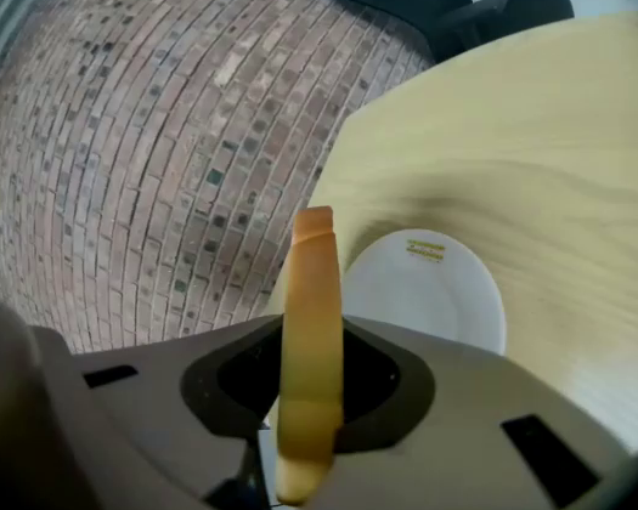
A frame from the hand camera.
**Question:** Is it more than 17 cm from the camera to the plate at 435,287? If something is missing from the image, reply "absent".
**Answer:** no

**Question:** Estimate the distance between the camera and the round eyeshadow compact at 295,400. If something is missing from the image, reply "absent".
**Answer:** absent

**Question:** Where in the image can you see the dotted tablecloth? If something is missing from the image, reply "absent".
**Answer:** absent

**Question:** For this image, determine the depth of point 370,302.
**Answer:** Estimated at 17.3 cm.

